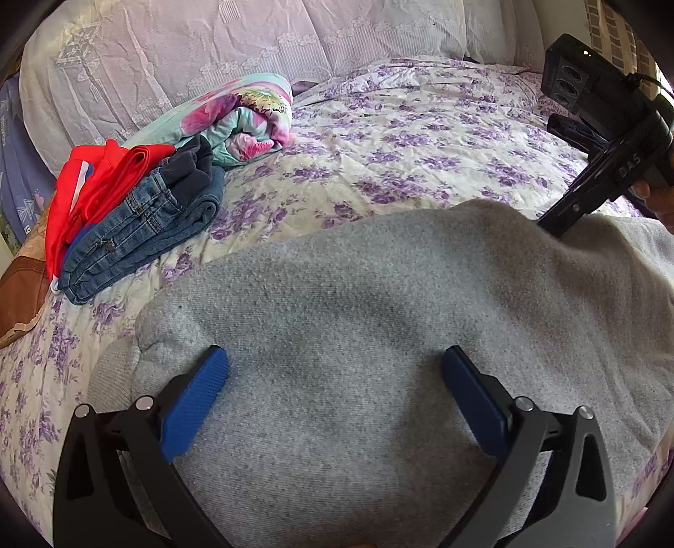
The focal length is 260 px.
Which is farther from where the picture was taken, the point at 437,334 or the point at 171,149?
the point at 171,149

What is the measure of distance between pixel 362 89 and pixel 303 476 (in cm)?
73.1

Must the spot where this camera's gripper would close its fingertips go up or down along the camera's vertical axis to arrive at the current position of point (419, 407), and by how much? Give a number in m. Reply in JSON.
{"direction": "down", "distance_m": 0.024}

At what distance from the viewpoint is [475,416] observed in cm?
7.5

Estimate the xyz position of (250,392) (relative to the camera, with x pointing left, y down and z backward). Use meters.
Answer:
(0.041, 0.055, -0.112)

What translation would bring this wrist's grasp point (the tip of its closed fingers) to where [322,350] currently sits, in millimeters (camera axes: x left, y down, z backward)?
(6, 0, 8)

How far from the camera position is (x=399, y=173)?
0.935 ft

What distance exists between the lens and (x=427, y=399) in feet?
0.346

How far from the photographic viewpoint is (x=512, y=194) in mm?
238

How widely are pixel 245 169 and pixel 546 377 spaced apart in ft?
1.293

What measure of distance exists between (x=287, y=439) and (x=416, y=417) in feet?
0.193

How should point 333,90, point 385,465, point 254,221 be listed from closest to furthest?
point 385,465, point 254,221, point 333,90

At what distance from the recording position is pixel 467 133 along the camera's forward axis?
367mm

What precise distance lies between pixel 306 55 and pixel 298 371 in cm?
80.3

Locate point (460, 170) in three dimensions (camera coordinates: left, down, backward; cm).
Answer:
(-15.4, -13.4, -28.0)

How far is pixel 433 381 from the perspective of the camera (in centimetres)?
10.9

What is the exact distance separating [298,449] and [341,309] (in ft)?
0.234

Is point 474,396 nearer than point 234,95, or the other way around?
point 474,396

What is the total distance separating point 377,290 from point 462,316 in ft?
0.154

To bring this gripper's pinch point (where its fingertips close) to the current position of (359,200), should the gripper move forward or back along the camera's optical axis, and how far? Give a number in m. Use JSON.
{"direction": "forward", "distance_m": 0.115}

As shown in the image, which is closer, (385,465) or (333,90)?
(385,465)

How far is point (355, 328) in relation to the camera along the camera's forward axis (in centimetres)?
12.7

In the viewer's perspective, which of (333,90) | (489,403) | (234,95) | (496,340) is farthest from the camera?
(333,90)

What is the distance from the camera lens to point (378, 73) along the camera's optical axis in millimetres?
530

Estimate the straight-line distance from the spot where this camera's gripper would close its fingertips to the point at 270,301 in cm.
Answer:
4.1

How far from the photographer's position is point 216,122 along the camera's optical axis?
1.017 ft

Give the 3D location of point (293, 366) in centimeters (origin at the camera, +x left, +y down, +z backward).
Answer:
(2.1, 4.2, -12.0)
